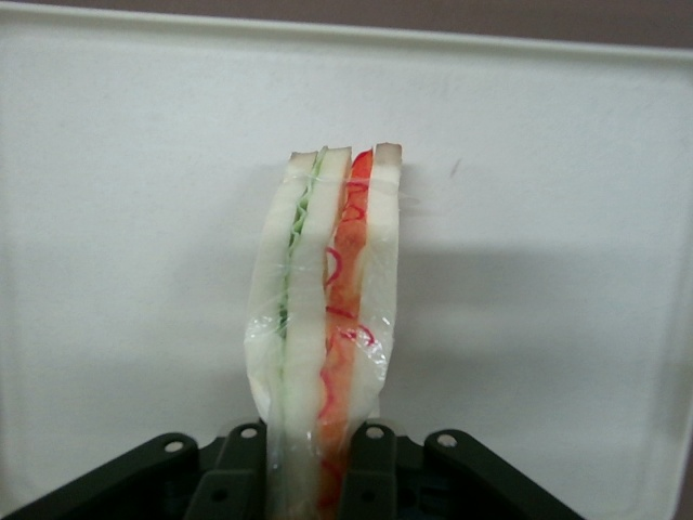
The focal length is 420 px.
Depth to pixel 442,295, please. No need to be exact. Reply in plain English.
Measured from the camera, pixel 442,295 is 22 cm away.
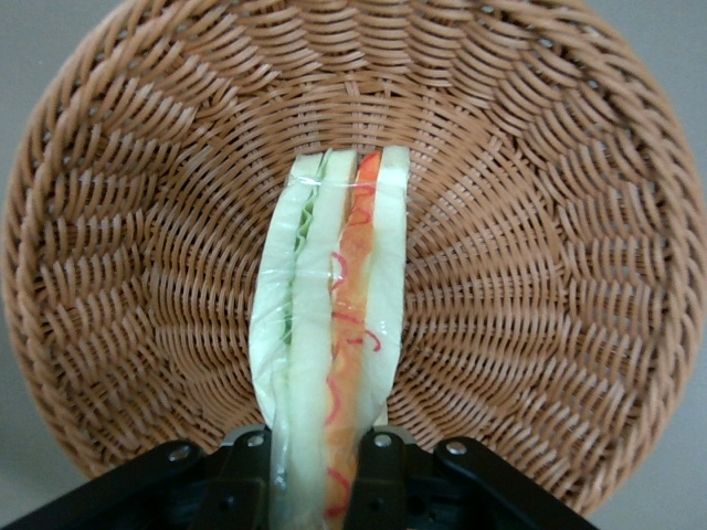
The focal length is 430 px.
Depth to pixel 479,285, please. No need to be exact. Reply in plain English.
Measured from the camera, pixel 479,285 is 22 cm away.
